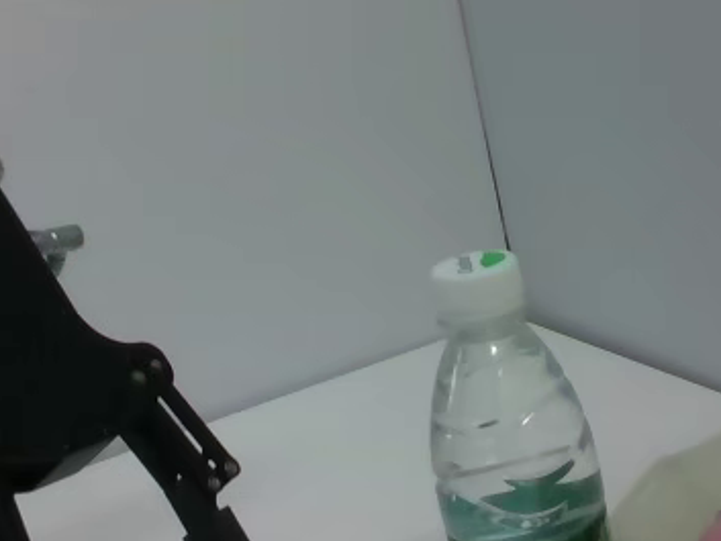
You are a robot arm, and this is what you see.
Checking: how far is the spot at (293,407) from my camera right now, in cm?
Around 86.7 cm.

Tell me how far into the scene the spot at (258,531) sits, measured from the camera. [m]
Around 0.686 m.

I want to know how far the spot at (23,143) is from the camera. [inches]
Around 31.3 in.

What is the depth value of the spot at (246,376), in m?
Around 0.886 m.

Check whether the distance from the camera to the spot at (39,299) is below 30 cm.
Nope.

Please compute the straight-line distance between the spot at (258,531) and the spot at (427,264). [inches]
Around 11.9 in.

